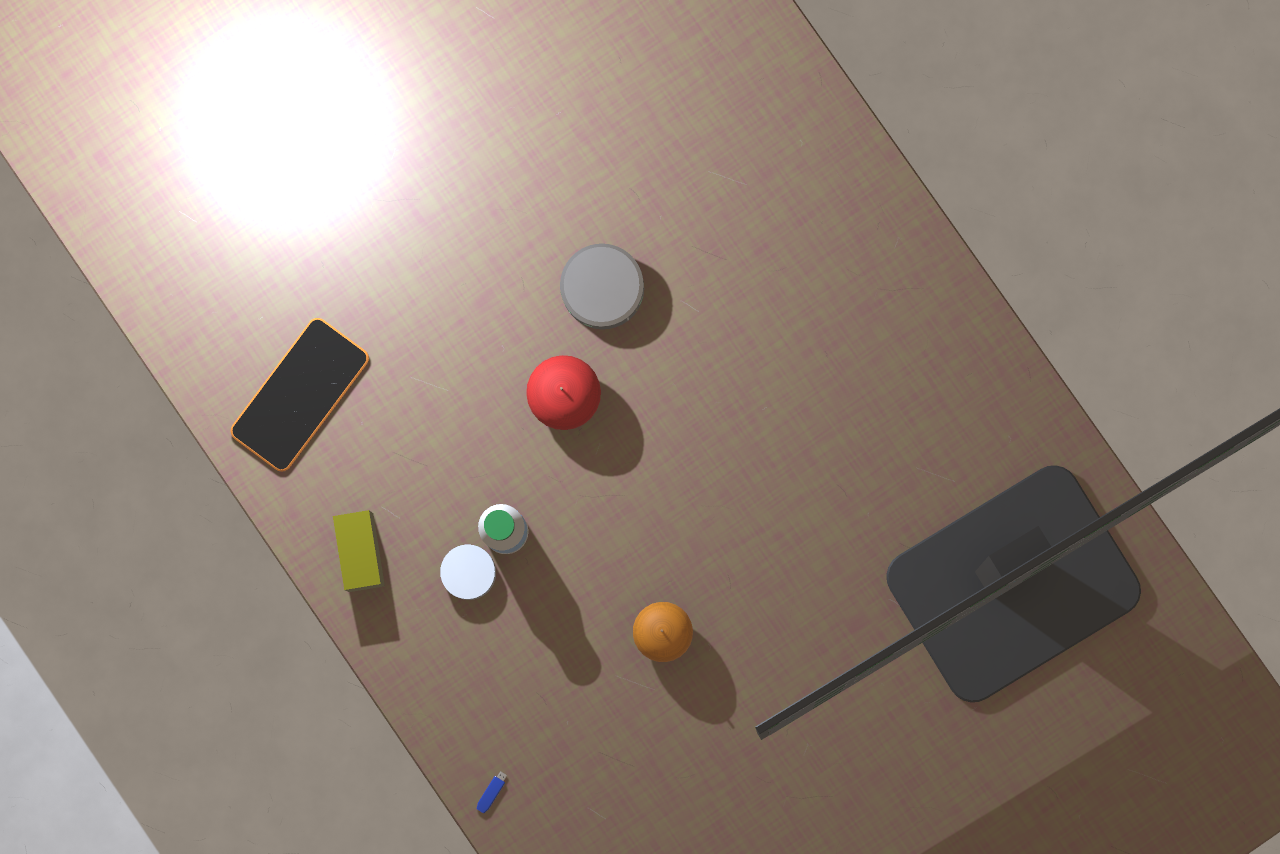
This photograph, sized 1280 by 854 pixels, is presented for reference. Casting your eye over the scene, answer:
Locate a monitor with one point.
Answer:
(1028, 606)

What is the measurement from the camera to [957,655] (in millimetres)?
4032

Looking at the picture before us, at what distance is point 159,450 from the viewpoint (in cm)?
476.6

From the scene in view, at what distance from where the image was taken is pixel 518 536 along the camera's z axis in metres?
3.990

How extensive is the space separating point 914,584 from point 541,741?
1.347 ft

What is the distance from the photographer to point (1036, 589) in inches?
158.87

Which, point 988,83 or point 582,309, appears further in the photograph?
point 988,83

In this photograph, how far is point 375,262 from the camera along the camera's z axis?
13.449 feet

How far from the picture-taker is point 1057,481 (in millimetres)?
4045

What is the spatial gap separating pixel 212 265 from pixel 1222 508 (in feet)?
4.299

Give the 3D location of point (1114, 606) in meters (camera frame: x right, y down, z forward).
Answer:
(0.480, 0.181, 4.031)

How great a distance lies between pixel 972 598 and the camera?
3590 millimetres

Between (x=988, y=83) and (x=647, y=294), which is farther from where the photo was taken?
(x=988, y=83)

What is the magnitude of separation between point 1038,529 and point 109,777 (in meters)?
1.428

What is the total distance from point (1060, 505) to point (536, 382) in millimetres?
545

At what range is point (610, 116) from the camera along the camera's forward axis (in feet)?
13.468

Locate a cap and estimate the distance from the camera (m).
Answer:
[468,572], 4.046 m

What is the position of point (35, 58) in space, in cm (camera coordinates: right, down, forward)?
(-62.6, -38.2, 413.1)
